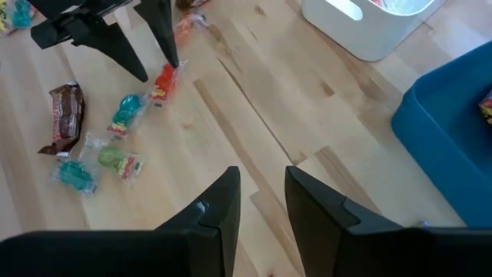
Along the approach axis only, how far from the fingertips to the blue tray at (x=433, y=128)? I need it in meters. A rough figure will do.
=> The blue tray at (x=433, y=128): 0.09m.
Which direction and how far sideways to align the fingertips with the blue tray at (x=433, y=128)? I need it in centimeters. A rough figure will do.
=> About 14cm right.
